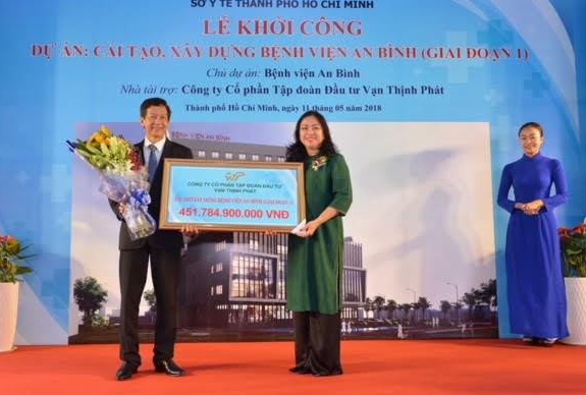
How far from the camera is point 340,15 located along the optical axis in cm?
522

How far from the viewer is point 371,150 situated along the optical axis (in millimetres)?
5108

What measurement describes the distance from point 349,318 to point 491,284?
1.21 m

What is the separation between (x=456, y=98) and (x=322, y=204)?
2.46 meters

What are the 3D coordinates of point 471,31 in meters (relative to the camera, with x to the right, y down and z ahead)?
(1.54, -1.44, 5.23)

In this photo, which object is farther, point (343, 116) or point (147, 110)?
point (343, 116)

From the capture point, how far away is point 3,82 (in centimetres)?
497

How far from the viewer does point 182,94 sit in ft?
16.7

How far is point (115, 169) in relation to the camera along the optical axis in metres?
2.92

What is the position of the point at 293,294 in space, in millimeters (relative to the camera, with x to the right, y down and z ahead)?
(0, 523, 3233)

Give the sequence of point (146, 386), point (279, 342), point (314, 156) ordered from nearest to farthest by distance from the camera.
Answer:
point (146, 386), point (314, 156), point (279, 342)

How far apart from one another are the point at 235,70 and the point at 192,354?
7.88ft

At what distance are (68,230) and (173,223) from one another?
2.18m

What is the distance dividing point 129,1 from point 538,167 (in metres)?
3.61

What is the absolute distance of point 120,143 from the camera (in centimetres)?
292

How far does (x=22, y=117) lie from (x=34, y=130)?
0.15m

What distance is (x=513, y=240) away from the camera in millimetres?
4642

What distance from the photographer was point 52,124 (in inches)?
195

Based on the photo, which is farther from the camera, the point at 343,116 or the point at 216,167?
the point at 343,116

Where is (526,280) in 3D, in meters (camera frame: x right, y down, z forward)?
(1.76, 0.63, 4.55)

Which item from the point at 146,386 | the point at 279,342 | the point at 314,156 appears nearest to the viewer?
the point at 146,386

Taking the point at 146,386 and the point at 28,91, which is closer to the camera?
the point at 146,386

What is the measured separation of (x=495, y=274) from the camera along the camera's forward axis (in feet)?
16.4
